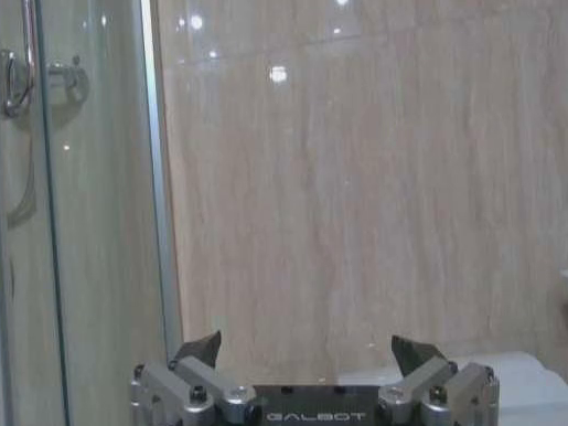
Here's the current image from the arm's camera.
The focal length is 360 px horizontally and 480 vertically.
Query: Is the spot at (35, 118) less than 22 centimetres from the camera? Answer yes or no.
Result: no
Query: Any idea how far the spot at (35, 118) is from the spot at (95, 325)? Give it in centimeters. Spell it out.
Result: twenty-six centimetres
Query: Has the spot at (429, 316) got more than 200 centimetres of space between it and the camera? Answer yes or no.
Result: no
